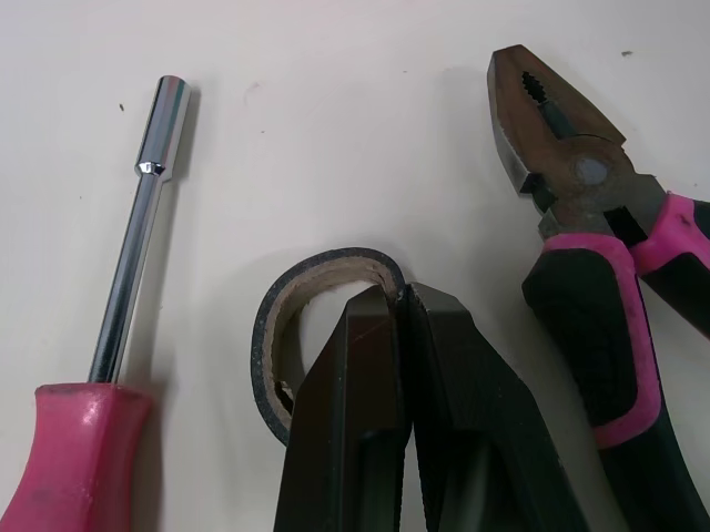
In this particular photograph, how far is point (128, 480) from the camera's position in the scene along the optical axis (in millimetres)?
91

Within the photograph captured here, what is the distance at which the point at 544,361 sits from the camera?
10.1cm

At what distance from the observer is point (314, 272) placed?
0.103 metres

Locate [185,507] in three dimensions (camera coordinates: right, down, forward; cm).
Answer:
(-3.8, 5.4, 9.6)

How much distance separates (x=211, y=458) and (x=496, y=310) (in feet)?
0.248

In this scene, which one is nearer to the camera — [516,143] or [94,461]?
[94,461]

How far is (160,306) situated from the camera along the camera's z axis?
0.114m

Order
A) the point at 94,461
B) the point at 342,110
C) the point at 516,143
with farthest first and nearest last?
the point at 342,110
the point at 516,143
the point at 94,461

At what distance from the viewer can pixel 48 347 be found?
11.2 centimetres

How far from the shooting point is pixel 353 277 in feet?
0.351

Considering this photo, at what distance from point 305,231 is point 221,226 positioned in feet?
0.080

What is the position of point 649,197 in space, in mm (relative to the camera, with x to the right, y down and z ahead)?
(67, -16, 98)

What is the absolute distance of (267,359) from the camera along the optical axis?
3.72 inches

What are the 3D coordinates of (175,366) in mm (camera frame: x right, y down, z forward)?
(-45, 25, 108)

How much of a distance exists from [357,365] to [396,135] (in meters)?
0.084

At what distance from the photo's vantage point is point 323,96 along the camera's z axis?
0.137m

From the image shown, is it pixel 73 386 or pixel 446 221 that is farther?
pixel 446 221

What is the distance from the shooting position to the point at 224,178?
0.423ft

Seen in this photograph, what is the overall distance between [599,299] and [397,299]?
42 millimetres

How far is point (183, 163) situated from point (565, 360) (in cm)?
11.8

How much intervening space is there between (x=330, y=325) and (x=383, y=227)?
0.031 metres

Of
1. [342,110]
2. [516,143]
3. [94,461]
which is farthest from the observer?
[342,110]
